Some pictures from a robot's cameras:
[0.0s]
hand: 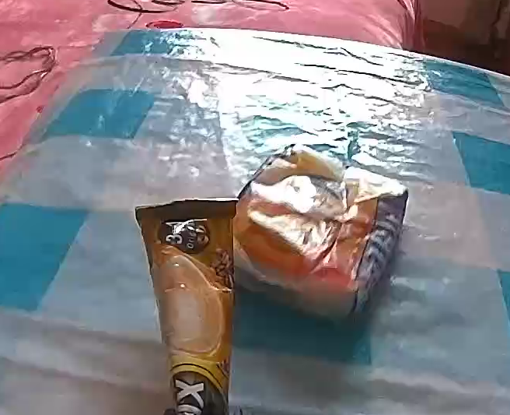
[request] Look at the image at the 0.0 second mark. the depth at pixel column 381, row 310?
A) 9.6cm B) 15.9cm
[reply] B)
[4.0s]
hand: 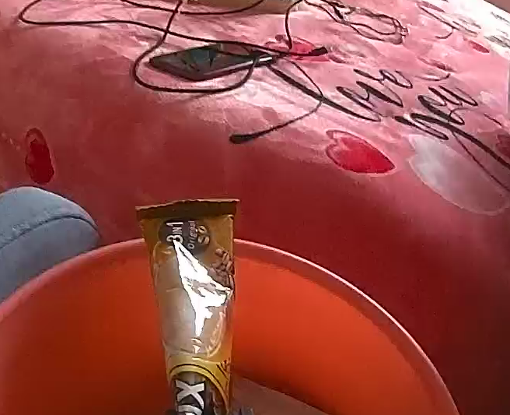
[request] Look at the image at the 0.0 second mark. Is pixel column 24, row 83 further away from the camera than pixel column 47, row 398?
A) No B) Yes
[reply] B)
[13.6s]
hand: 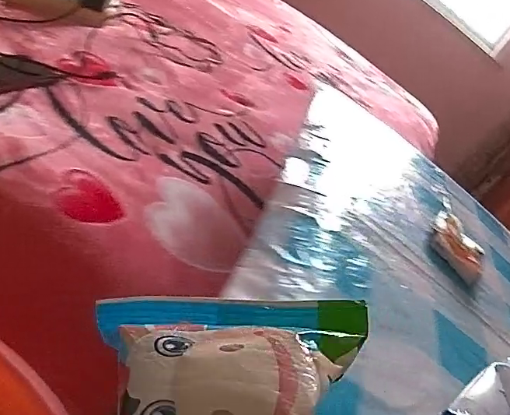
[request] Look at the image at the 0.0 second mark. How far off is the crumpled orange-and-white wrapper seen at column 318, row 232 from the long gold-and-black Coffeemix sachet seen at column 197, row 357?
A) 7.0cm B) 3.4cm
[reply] A)
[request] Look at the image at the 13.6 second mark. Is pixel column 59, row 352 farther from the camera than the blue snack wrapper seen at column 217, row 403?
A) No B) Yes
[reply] B)
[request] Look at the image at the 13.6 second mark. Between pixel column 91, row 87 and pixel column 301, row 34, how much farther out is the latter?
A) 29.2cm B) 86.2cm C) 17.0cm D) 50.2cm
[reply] B)
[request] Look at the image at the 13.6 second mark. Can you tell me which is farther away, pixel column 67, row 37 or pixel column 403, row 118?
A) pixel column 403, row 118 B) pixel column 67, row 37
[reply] A)
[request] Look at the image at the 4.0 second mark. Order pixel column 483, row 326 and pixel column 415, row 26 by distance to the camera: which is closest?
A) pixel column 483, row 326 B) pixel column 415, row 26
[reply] A)
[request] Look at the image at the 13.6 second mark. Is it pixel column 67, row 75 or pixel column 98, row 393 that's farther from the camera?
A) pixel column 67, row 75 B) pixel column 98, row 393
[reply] A)
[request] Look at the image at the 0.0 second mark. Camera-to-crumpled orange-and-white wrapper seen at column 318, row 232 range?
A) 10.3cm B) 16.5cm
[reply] B)
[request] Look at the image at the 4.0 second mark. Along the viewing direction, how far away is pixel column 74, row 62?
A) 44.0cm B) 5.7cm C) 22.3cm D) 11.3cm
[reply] A)
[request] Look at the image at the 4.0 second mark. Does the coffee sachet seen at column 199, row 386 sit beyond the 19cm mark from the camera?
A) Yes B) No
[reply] B)
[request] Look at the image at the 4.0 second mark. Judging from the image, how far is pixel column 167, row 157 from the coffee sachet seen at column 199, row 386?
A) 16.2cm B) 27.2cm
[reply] B)
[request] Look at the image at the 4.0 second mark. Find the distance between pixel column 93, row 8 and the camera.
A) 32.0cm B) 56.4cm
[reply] B)
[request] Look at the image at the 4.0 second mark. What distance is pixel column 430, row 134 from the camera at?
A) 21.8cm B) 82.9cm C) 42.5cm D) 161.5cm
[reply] C)
